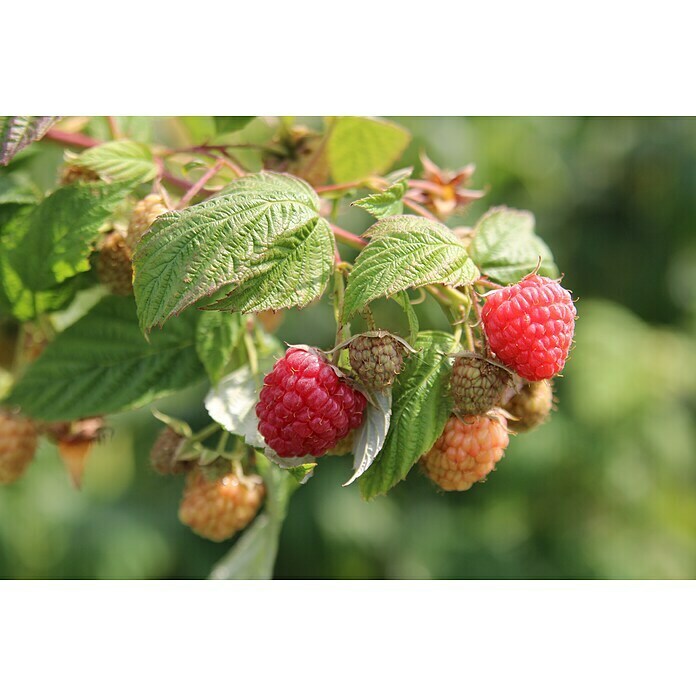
the unripe green raspberry at 115,264 depth estimate: 30 centimetres
the surface at 442,460–the ripe red raspberry at 306,406 distance: 3 centimetres
distance camera to the small green leaflet at 236,250: 26 centimetres
nearest pick (the serrated green leaf at 108,364, the ripe red raspberry at 306,406): the ripe red raspberry
